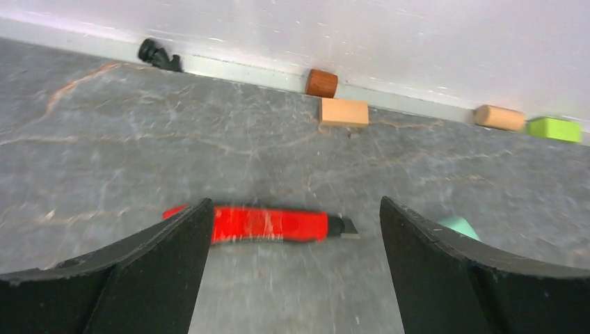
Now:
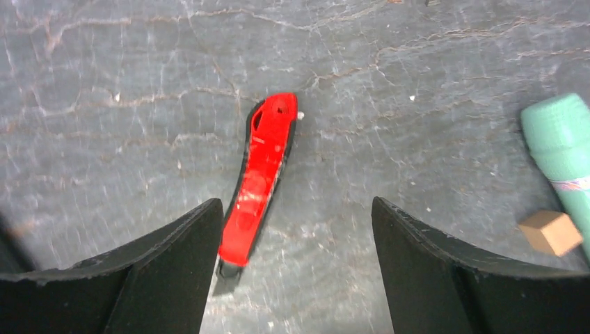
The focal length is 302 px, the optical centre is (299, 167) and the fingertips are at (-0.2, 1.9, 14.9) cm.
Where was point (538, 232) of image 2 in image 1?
out of view
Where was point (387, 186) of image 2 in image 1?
[320, 299]
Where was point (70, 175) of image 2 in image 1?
out of view
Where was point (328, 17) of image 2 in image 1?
[266, 144]
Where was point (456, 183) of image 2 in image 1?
[381, 294]
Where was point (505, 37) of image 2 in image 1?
[411, 165]
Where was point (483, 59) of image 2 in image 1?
[396, 183]
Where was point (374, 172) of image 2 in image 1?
[308, 286]
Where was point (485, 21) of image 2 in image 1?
[395, 152]
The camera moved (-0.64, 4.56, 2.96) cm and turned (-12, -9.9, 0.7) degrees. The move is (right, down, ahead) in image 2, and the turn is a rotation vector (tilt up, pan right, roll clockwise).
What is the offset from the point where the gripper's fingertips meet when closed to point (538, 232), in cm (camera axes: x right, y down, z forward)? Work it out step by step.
In image 1: out of view, so can't triangulate
Depth ≈ 23.7 cm
Right of the camera ≈ 19.0 cm
Down from the camera ≈ 5.1 cm
From the fingertips = (right, down, depth) − fingertips = (19.0, 5.1, 23.7) − (-0.2, 1.9, 14.9) = (19.2, 3.2, 8.8) cm
Is that point where the fingertips would close? no
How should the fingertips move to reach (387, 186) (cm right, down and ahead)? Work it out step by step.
In image 1: (320, 299)
Lens distortion: small
With the camera's turn undone = (320, 299) rotated by (12, 9.9, -0.7) degrees = (372, 231)
Parallax in y = 231 − 186 = 45 px
Pixels from centre = 231 − 167 = 64 px
Depth = (focal length × move down − pixels from centre × move ahead) / parallax = (302 × 4.56 − 64 × 2.96) / 45 = (1377.12 − 189.44) / 45 = 1187.68 / 45 = 26.4 cm
Right of the camera = (x − centre x) × depth / focal length = (387 − 299) × 26.4 / 302 = 7.7 cm
Down from the camera = (y − centre y) × depth / focal length = (186 − 167) × 26.4 / 302 = 1.7 cm
From the fingertips = (right, down, depth) − fingertips = (7.7, 1.7, 26.4) − (-0.2, 1.9, 14.9) = (7.9, -0.2, 11.5) cm
Is that point where the fingertips would close? no
